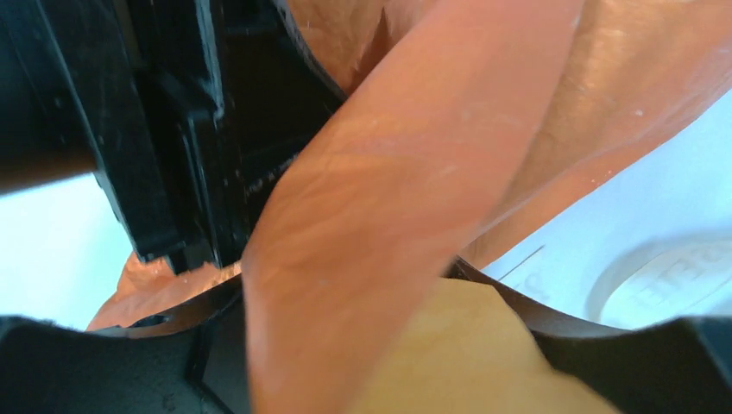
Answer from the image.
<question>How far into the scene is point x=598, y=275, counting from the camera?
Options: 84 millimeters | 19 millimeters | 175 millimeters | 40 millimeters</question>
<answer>175 millimeters</answer>
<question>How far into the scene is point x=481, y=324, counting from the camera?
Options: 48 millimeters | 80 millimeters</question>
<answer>80 millimeters</answer>
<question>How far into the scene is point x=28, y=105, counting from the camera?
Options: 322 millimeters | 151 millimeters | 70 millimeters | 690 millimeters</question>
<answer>70 millimeters</answer>
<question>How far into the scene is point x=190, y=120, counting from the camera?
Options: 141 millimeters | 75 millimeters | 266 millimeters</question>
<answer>75 millimeters</answer>
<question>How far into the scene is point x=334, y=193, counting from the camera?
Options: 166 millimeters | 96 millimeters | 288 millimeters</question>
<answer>96 millimeters</answer>
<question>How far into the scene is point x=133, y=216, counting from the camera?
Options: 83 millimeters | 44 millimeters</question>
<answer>83 millimeters</answer>
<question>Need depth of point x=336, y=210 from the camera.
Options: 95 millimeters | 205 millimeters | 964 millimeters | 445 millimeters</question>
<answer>95 millimeters</answer>
